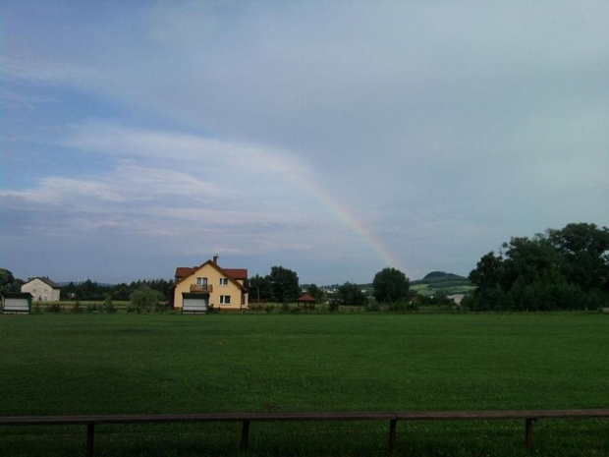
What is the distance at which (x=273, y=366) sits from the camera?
55.6 ft

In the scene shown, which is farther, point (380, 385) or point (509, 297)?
point (509, 297)

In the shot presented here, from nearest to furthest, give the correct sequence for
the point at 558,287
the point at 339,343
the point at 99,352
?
1. the point at 99,352
2. the point at 339,343
3. the point at 558,287

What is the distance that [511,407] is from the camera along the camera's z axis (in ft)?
35.4

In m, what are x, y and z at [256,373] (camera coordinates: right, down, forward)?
(-1.32, 4.04, 15.38)

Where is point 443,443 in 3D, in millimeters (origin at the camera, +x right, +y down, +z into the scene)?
(2009, 3109, 8008)

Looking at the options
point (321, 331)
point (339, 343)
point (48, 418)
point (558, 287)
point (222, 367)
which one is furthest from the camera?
point (558, 287)

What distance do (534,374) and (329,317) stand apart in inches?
1539

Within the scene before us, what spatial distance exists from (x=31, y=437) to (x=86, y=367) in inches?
329

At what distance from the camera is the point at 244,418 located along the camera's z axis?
7461mm

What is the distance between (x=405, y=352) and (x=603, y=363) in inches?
261

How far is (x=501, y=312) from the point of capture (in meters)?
67.3

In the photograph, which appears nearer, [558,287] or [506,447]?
[506,447]

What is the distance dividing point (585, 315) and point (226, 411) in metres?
57.8

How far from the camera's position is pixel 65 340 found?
82.5ft

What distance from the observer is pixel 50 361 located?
1770cm

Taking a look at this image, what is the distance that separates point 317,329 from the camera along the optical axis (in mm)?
34594

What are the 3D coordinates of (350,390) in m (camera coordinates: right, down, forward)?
(1.06, 3.75, 12.81)

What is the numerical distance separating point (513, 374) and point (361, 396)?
5.45m

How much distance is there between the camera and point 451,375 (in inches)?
589

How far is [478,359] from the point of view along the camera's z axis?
18.8 metres

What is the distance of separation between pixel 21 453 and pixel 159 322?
115 ft

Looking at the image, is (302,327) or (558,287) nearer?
(302,327)
